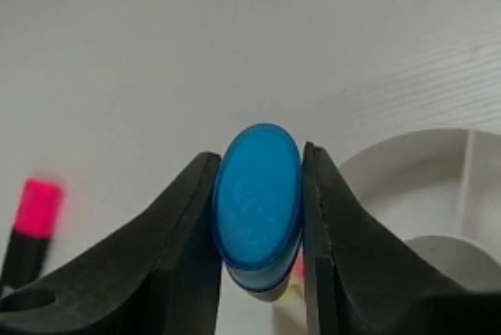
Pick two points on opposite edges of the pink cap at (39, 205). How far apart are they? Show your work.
Physical size: about 3.5 cm
Opposite edges: (32, 236), (45, 181)
Size in the image = sqrt((45 - 32)^2 + (236 - 181)^2) = 57 px
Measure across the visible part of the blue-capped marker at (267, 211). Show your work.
Physical size: about 1.3 cm
Opposite edges: (215, 211), (300, 211)
Size in the image = 300 - 215 = 85 px
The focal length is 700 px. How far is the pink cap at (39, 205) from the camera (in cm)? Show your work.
Distance from the camera = focal length * physical size / size in the image = 700 * 3.5 / 57 = 43.0 cm
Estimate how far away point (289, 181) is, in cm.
11.9
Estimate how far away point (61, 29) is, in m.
0.48
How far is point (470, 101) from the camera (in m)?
0.38
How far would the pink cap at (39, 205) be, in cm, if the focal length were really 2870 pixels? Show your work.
Distance from the camera = focal length * physical size / size in the image = 2870 * 3.5 / 57 = 176.2 cm
